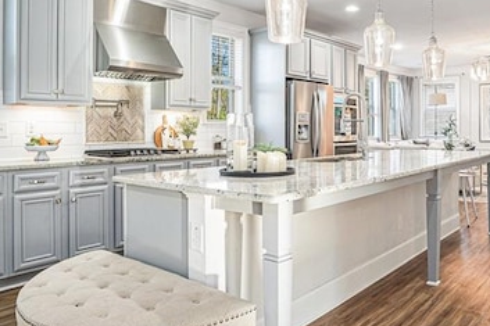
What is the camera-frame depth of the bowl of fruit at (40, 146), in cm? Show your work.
Opposite edges: (24, 145), (59, 145)
Physical size across the line of sight ≈ 28.4 cm
Size in pixels = 59 - 24 = 35 px
Focal length ≈ 450 px
Depth = focal length · physical size / size in pixels = 450 · 28.4 / 35 = 365.1 cm
